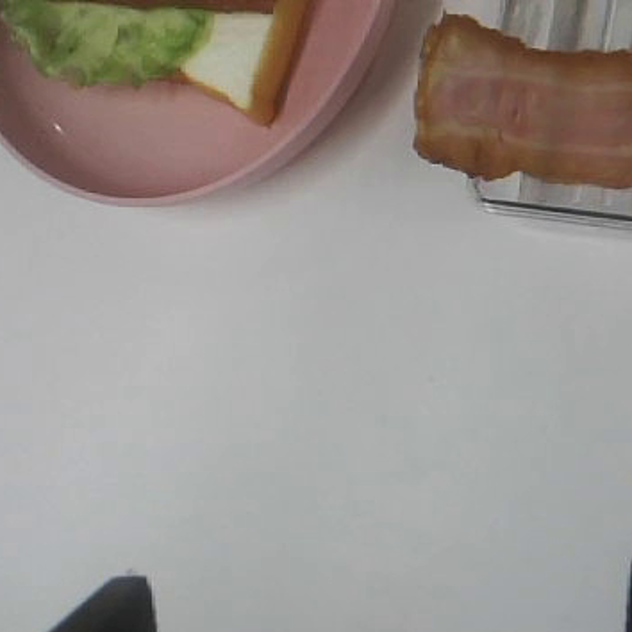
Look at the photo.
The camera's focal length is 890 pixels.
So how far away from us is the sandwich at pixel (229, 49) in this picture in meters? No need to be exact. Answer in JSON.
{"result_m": 0.34}
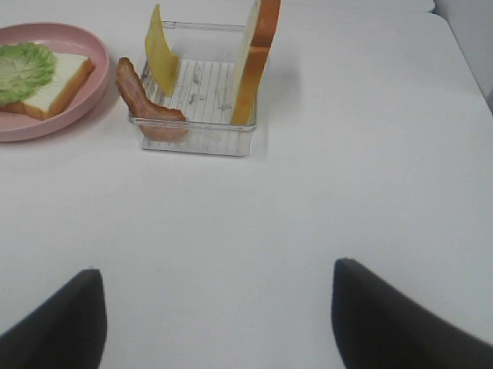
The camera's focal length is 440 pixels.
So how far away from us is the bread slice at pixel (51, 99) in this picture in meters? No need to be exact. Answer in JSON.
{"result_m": 0.49}
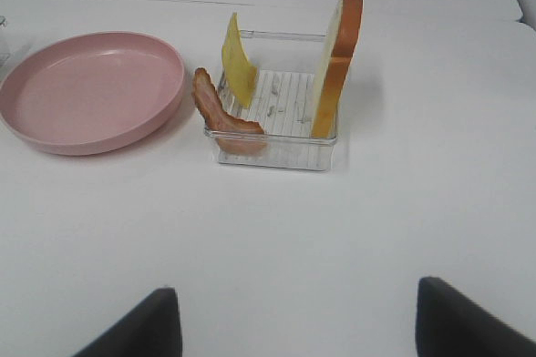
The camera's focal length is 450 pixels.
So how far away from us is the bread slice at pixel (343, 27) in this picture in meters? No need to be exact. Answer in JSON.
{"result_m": 0.41}
